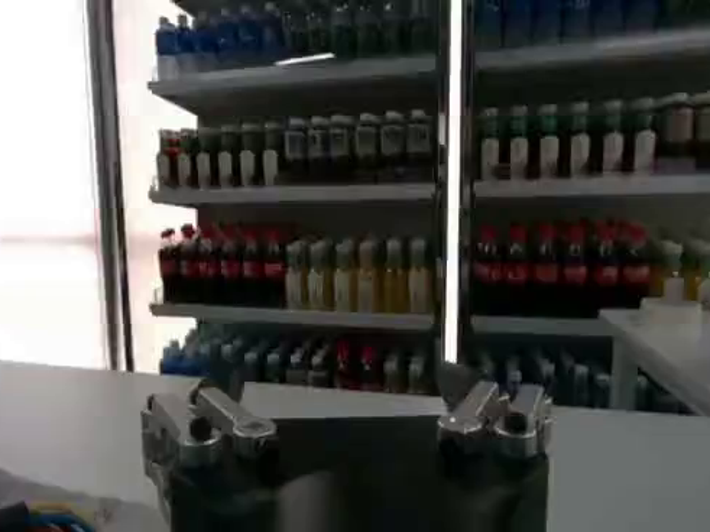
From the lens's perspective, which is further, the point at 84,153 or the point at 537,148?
the point at 84,153

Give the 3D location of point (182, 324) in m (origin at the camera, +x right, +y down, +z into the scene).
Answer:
(-0.820, 0.278, 2.233)

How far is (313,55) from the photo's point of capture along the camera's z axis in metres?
1.42

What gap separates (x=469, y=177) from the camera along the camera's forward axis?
47.03 inches

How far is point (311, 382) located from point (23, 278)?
1.94m

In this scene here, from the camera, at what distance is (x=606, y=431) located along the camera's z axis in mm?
509

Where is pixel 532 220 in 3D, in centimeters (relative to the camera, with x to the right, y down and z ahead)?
(55.8, -14.3, 154.0)

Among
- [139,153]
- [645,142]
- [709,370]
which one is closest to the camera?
[709,370]

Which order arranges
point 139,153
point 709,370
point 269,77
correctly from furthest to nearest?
1. point 139,153
2. point 269,77
3. point 709,370

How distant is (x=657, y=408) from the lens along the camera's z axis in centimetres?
124.2

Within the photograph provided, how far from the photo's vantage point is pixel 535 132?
50.74 inches

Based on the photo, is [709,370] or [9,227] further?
[9,227]

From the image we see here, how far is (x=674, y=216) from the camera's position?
4.932ft

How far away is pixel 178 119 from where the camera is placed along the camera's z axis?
2144mm

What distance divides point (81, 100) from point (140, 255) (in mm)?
796

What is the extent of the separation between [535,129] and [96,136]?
6.378 feet

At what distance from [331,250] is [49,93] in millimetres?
1834

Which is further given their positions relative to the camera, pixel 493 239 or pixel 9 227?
pixel 9 227

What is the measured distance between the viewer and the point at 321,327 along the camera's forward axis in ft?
5.30

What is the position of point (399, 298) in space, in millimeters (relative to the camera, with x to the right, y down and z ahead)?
(124, 92, 1355)

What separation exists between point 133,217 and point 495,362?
69.21 inches

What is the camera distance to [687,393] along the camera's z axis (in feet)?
2.25

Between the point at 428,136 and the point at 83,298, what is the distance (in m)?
1.96
